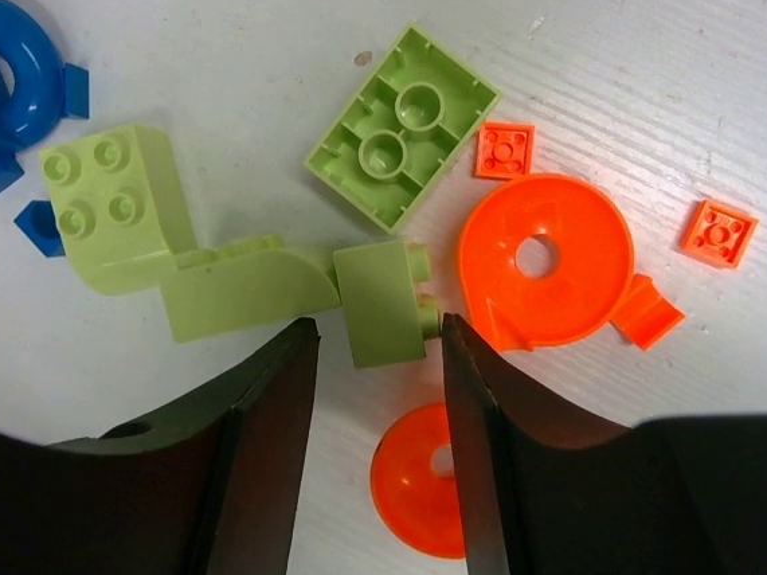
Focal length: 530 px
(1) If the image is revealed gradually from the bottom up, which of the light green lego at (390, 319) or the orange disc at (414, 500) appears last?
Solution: the light green lego
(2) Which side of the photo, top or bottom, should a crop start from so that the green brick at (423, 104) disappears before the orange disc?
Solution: top
